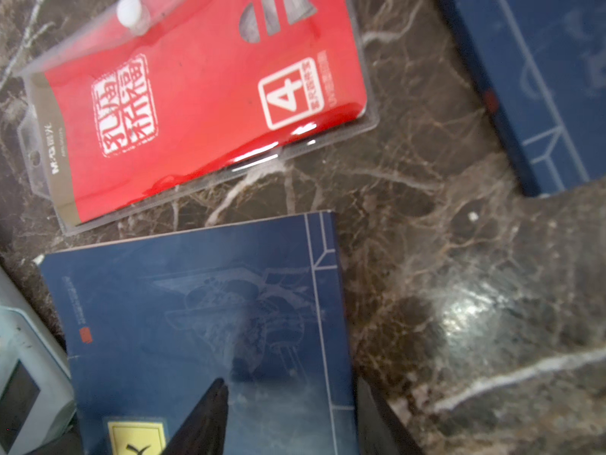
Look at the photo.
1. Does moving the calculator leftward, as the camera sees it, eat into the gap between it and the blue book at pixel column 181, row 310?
no
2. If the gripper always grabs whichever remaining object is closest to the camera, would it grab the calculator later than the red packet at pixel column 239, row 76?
yes
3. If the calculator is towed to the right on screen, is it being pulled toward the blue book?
yes
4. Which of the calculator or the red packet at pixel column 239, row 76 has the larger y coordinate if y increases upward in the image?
the red packet
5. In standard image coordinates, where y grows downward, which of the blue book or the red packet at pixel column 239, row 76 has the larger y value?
the blue book
